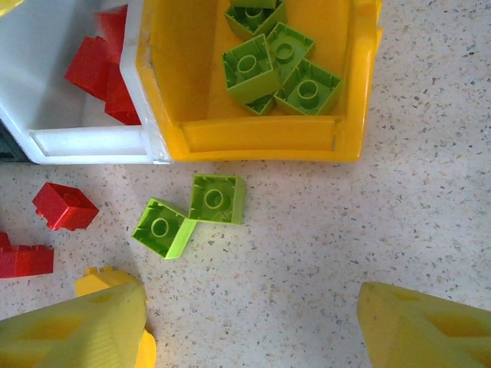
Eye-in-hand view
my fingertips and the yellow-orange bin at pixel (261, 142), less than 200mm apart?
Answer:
Yes
